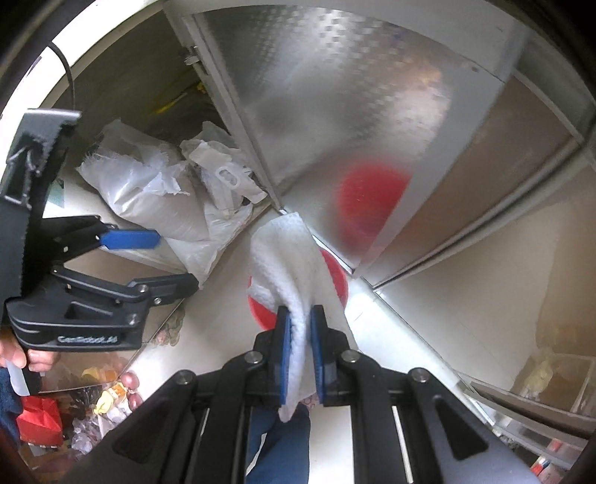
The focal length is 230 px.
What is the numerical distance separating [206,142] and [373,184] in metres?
0.390

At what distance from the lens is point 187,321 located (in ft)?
2.185

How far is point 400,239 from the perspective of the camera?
9.92 inches

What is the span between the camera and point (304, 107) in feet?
0.584

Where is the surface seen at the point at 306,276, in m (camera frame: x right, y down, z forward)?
(0.002, 0.012, 0.129)

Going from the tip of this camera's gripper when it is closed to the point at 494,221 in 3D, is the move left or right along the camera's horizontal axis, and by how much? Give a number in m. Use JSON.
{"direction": "right", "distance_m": 0.123}

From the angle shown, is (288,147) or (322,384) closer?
(322,384)

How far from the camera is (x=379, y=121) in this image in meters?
0.129

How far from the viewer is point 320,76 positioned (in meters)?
0.126

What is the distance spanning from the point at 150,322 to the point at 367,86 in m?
0.788

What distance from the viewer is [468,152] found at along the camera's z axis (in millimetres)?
89

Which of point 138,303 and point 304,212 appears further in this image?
point 304,212

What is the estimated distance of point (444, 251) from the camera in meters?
0.190

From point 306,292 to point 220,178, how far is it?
0.473 metres

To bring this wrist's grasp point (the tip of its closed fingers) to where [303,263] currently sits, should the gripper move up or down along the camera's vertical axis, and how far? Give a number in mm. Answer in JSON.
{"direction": "up", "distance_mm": 31}

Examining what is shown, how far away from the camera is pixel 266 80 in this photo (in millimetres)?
175

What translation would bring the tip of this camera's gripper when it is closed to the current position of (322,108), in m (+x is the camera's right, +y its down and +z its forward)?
(0.016, -0.159, 0.034)

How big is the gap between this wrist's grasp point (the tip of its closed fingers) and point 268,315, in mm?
401

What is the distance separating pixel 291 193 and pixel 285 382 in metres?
0.436

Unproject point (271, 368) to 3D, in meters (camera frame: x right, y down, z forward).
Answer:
(-0.011, 0.041, 0.074)

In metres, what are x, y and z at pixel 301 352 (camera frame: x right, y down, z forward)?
(0.000, 0.050, 0.110)

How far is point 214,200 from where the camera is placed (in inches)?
21.57

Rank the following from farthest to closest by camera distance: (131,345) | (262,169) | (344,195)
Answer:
1. (262,169)
2. (344,195)
3. (131,345)

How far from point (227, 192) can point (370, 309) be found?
50.8cm

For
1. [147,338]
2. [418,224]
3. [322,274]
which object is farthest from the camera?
[147,338]

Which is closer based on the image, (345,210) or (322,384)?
(322,384)

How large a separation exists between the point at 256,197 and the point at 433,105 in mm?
546
